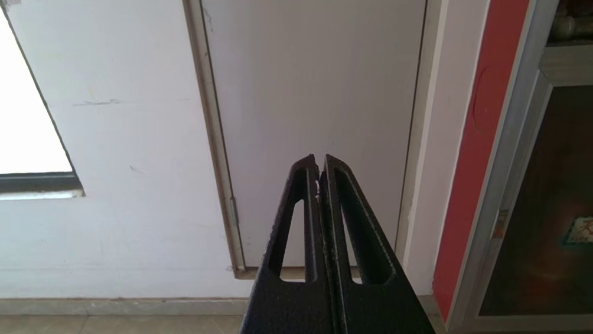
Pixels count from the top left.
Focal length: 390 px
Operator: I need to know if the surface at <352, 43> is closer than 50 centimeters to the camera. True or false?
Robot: False.
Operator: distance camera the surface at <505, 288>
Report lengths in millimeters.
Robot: 1036 millimeters.
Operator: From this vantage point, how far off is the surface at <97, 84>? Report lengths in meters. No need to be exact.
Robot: 0.96 meters.
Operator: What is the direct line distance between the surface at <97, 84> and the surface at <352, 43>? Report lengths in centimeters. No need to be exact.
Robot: 65 centimeters.
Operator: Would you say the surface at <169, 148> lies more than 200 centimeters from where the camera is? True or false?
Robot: False.
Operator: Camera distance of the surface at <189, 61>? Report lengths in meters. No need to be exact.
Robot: 0.92 meters.
